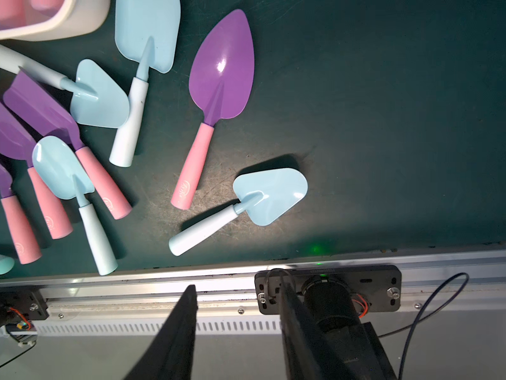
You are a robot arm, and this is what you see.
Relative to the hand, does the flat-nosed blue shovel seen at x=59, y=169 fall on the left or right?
Left.
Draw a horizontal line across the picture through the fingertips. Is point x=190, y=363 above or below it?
Below.
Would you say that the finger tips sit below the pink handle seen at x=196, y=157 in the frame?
Yes.
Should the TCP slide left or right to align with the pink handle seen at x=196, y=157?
Left.
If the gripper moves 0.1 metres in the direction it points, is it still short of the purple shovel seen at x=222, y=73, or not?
Yes.
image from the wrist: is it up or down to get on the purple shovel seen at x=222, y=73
Up.
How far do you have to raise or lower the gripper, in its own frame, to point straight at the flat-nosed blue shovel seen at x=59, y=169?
Down: 0.034 metres.
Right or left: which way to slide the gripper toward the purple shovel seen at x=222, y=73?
Left.
